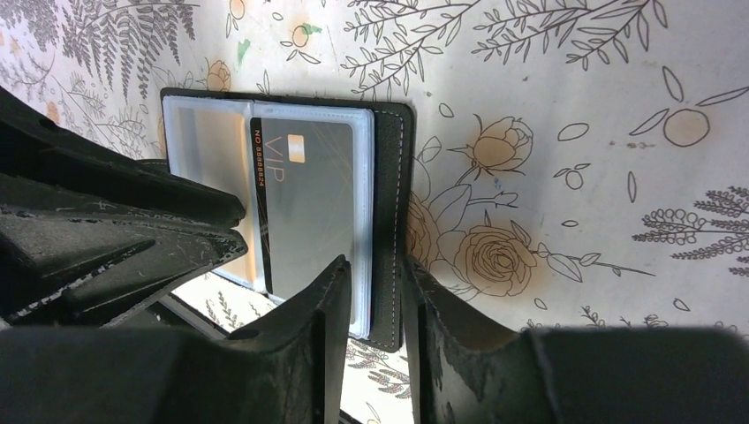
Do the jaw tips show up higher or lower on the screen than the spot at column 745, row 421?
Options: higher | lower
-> higher
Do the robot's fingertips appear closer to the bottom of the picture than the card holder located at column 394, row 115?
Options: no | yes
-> yes
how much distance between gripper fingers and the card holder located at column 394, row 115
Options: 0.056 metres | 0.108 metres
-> 0.056 metres
